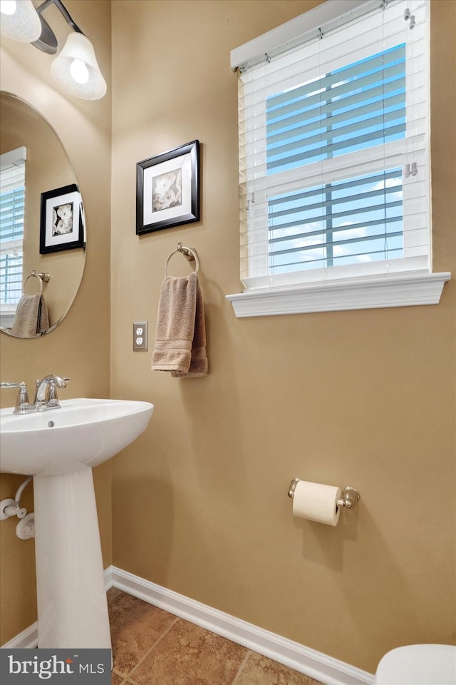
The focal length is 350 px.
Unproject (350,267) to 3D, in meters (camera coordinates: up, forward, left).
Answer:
(0.24, 1.12, -0.40)

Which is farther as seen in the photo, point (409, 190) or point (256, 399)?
point (256, 399)

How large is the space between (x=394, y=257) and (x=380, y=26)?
72 cm

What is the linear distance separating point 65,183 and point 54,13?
0.68 metres

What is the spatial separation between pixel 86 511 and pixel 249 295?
34.9 inches

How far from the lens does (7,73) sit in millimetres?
1234

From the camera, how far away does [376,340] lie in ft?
3.48

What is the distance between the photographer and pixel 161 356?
1.27 meters

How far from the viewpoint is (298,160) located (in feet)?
3.93

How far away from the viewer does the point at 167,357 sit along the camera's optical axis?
125 cm

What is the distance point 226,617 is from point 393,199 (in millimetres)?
1582

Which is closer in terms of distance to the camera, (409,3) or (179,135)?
(409,3)

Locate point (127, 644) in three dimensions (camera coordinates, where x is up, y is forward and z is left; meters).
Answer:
(-1.11, 1.27, 0.37)

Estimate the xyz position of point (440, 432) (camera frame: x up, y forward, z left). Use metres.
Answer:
(-0.25, 0.97, -0.60)

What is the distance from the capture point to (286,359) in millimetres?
1204

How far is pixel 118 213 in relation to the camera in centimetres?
162

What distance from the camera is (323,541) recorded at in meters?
1.12

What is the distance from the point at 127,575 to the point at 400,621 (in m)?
1.14

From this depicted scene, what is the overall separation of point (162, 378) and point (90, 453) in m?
0.53

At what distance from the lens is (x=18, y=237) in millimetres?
1252

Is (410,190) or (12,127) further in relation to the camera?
(12,127)
